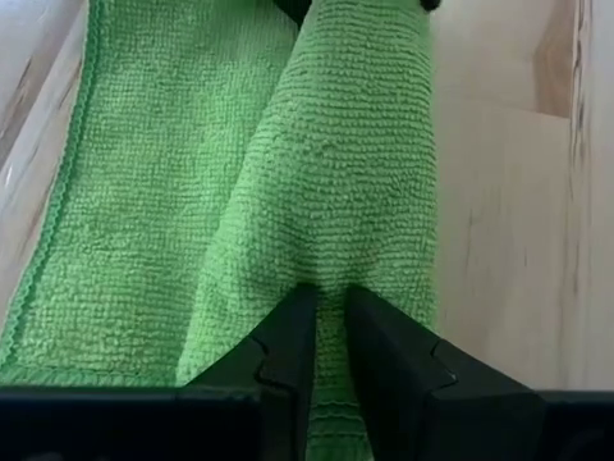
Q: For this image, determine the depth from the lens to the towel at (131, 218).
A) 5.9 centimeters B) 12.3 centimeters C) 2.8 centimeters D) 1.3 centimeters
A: B)
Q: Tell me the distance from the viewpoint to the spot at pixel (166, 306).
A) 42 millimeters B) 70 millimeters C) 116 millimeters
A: C)
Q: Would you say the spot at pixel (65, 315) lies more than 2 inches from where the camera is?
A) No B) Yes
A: B)
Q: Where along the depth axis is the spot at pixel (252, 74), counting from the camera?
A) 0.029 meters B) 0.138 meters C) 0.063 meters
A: B)
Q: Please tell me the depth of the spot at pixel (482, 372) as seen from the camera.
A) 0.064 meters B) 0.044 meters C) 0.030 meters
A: A)
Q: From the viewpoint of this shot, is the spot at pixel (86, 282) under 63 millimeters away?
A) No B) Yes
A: A)
